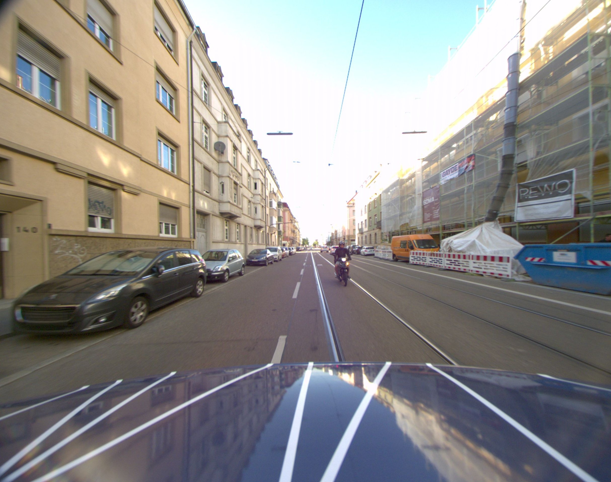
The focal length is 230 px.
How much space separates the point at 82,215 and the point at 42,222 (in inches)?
46.9

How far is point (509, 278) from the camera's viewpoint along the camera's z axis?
924 cm

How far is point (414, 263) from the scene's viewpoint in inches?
670

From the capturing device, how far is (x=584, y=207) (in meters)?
9.31

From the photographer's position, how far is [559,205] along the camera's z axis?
9559 millimetres

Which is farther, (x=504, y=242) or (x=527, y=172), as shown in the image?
(x=527, y=172)

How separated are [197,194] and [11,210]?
9.69m

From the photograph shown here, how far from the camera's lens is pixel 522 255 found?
8824 mm

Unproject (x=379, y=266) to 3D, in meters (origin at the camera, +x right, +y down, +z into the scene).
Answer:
(5.55, 1.91, 16.81)

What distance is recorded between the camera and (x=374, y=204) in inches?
1767

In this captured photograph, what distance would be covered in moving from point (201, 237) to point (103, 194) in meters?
7.86

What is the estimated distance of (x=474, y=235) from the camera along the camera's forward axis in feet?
40.6

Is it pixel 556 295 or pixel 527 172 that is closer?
pixel 556 295

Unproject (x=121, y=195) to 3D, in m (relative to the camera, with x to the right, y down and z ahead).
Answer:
(-7.24, -1.78, 9.34)

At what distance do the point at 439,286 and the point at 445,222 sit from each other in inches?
450

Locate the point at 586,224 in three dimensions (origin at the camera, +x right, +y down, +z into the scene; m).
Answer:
(12.91, -0.76, 10.18)

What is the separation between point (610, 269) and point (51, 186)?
16.1 m

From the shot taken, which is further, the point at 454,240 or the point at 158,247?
the point at 454,240

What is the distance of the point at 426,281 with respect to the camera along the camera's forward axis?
31.9 feet

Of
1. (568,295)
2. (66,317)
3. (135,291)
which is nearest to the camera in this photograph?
(66,317)

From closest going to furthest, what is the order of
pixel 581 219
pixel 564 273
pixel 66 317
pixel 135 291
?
pixel 66 317 → pixel 135 291 → pixel 564 273 → pixel 581 219

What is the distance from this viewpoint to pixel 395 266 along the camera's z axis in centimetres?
1695

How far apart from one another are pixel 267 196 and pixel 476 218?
108ft
